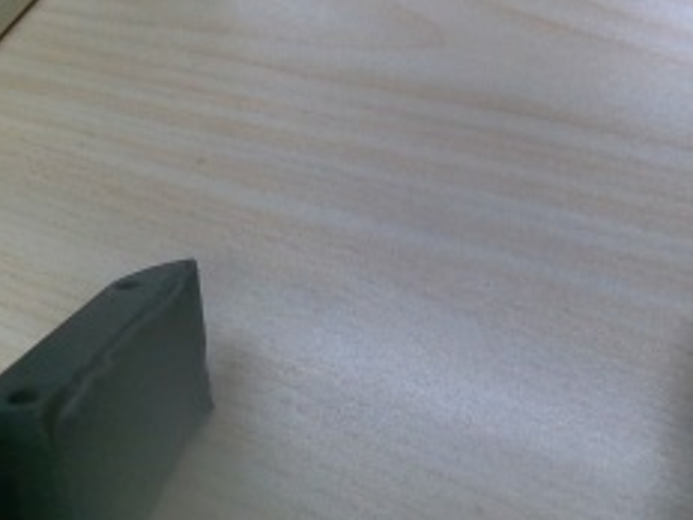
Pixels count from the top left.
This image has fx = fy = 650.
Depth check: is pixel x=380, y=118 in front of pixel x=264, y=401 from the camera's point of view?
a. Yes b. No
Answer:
b. No
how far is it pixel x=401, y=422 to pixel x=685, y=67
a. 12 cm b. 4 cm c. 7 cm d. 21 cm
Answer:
a. 12 cm
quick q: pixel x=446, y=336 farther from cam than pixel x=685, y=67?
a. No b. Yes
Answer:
a. No
